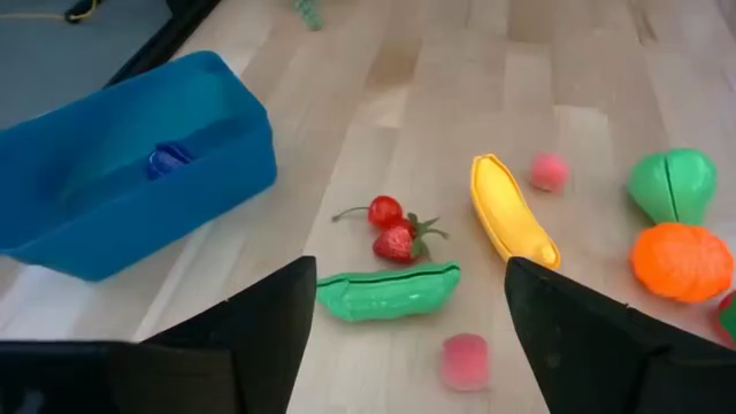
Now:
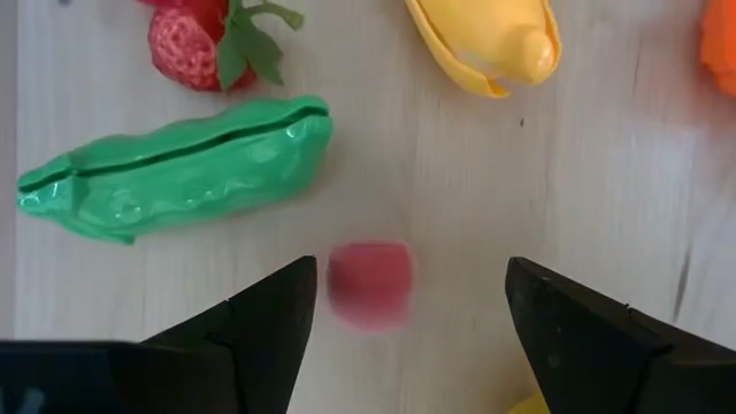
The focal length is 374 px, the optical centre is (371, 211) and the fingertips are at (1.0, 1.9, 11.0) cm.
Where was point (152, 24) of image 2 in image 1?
[387, 230]
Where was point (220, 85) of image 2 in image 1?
[410, 256]
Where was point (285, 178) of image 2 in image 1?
[434, 298]
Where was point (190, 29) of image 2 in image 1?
[406, 233]
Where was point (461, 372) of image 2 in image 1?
out of view
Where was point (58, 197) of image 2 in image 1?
[337, 289]
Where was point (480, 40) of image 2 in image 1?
[524, 249]
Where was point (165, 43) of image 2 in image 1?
[393, 237]
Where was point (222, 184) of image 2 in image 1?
[407, 296]
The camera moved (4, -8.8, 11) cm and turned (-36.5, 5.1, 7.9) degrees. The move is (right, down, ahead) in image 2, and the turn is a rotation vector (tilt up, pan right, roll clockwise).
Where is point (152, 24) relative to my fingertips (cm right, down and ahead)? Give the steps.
Match in image 1: (387, 230)
Lens distortion: small
Corrected for the turn = (387, 230) rotated by (36.5, -5.1, -7.9) degrees = (336, -37)
Parallax in x = 336 - 152 = 184 px
Pixels from centre = 336 - 371 = -35 px
Depth = (focal length × move right - pixels from centre × move ahead) / parallax = (374 × 4 - (-35) × 11) / 184 = (1496 - (-385)) / 184 = 1881 / 184 = 10.2 cm
Right of the camera ≈ -6.1 cm
Down from the camera ≈ -5.2 cm
Offset = (right, down, depth) - fingertips = (-6.1, -5.2, 10.2) - (1.0, 1.9, 11.0) = (-7.1, -7.1, -0.8) cm
Between the fingers? no
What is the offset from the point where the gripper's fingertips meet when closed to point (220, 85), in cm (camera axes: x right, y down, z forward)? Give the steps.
Match in image 1: (410, 256)
Lens distortion: small
Corrected for the turn = (410, 256) rotated by (36.5, -5.1, -7.9) degrees = (367, -5)
Parallax in x = 367 - 220 = 147 px
Pixels from centre = 367 - 371 = -4 px
Depth = (focal length × move right - pixels from centre × move ahead) / parallax = (374 × 4 - (-4) × 11) / 147 = (1496 - (-44)) / 147 = 1540 / 147 = 10.5 cm
Right of the camera = (x - centre x) × depth / focal length = (220 - 371) × 10.5 / 374 = -4.2 cm
Down from the camera = (y - centre y) × depth / focal length = (85 - 211) × 10.5 / 374 = -3.5 cm
Offset = (right, down, depth) - fingertips = (-4.2, -3.5, 10.5) - (1.0, 1.9, 11.0) = (-5.2, -5.4, -0.5) cm
Between the fingers? no
